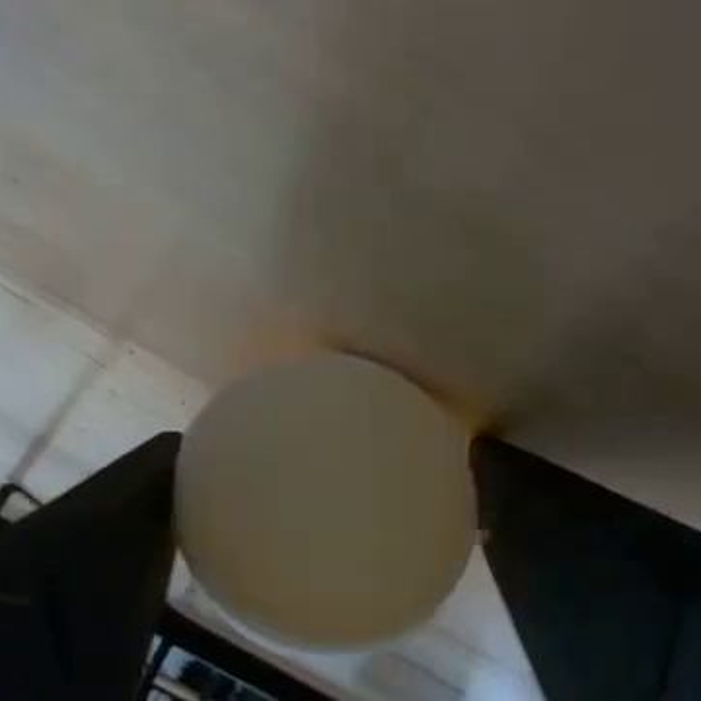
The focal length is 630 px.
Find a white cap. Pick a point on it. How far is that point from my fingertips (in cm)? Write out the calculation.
Where the fingertips would meet: at (340, 466), depth ≈ 11.0 cm
White cap: at (326, 495), depth ≈ 9.1 cm
Ahead = object depth − fingertip depth = 9.1 − 11.0 = -1.9 cm
Right of the fingertips ≈ -0.4 cm
Down from the fingertips ≈ 0.1 cm
Straight-line distance = √(ahead² + right² + down²) = √((-1.9)² + (-0.4)² + 0.1²) = 1.9 cm
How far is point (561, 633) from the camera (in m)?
0.080
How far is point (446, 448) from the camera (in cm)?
9.4
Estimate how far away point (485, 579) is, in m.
0.159
